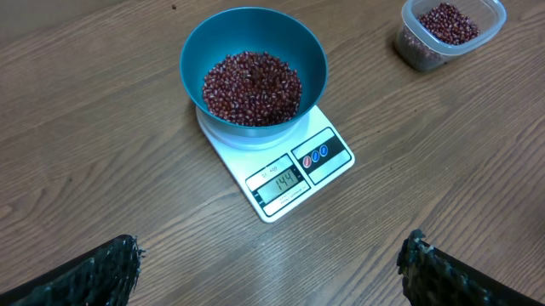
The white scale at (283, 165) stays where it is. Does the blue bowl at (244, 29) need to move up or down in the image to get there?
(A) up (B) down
(B)
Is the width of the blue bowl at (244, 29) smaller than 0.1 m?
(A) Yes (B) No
(B)
